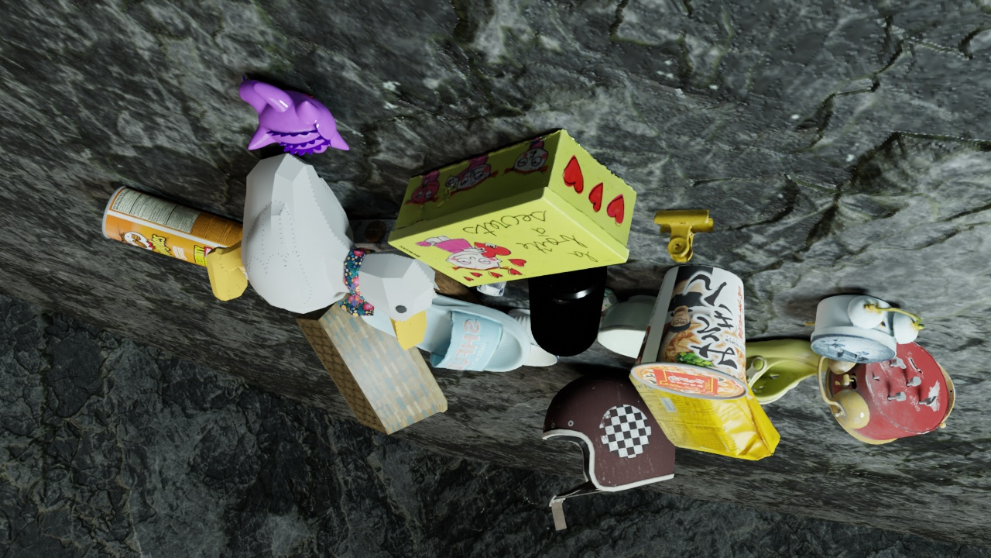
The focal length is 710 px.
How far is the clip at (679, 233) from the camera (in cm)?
67.3
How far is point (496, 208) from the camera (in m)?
0.647
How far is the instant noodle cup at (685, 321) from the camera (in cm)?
78.7
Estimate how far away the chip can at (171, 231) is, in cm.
99.5
